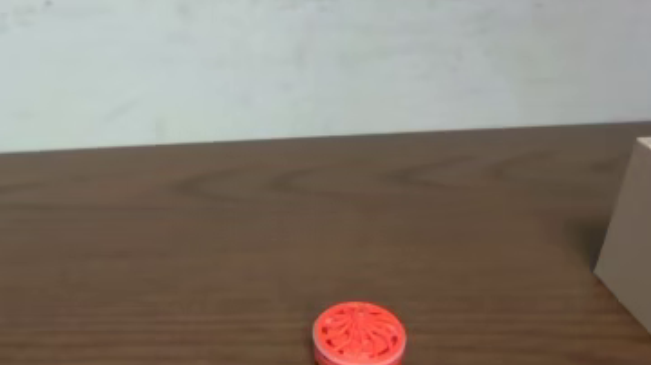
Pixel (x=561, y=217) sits forty-nine centimetres from the camera.
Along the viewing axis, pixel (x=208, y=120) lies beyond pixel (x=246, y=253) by seventeen centimetres.
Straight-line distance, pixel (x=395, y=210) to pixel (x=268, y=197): eleven centimetres.
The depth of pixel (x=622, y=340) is thirty-six centimetres.
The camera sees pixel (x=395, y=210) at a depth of fifty centimetres.
